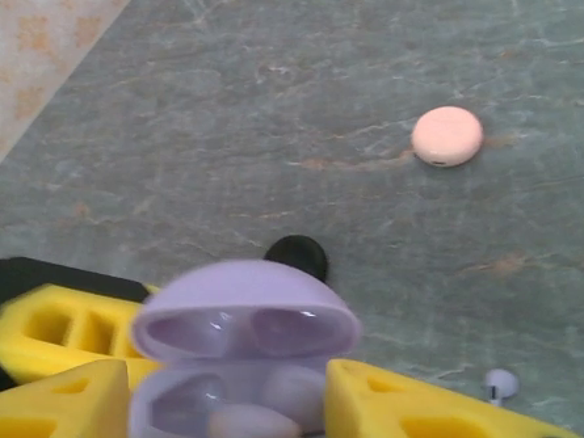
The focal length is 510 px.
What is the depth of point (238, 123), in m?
0.495
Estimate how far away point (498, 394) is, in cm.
28.6
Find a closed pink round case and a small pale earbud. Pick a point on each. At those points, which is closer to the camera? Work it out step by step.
Closed pink round case: pixel (446, 135), depth ~ 37.8 cm
Small pale earbud: pixel (499, 383), depth ~ 28.9 cm
Comparison: 28.9 < 37.8
Closer to the camera: small pale earbud
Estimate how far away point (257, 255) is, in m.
0.409
